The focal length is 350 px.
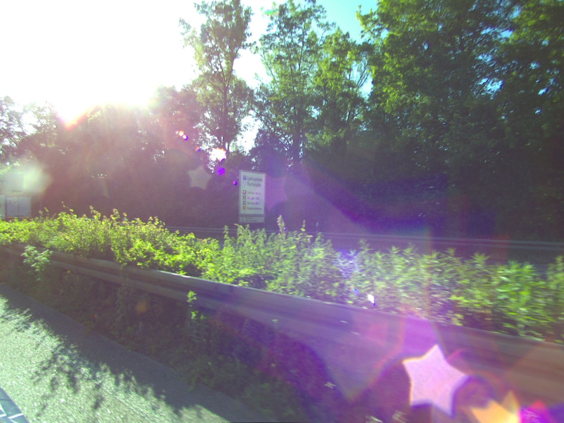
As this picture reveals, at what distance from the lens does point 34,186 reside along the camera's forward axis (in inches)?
2242

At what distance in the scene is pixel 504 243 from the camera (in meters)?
14.2

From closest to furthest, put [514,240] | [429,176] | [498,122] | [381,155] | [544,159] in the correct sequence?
[514,240], [544,159], [498,122], [429,176], [381,155]

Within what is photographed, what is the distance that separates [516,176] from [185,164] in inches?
986

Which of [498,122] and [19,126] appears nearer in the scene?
[498,122]

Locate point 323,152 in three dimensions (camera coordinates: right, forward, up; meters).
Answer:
(2.67, 23.23, 3.75)

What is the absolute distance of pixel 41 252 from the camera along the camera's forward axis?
7.08 metres

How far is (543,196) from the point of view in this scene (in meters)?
15.6

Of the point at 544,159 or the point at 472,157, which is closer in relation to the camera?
the point at 544,159

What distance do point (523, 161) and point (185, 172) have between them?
2511cm

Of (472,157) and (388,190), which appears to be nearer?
(472,157)

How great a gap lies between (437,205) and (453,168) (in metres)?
1.97

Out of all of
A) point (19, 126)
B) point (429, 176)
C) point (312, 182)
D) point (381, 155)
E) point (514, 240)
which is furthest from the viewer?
point (19, 126)

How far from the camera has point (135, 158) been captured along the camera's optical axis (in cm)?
5162

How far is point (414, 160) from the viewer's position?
2113 centimetres

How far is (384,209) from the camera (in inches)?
803

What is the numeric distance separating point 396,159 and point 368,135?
3327mm

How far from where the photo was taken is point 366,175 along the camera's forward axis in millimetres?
20983

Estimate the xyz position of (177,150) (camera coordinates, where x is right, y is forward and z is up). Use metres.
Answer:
(-12.77, 42.33, 7.24)

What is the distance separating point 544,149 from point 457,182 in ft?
13.7

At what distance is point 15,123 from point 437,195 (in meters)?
66.3

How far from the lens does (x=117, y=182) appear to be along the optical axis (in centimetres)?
3889

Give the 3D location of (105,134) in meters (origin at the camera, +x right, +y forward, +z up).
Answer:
(-20.86, 40.68, 8.87)
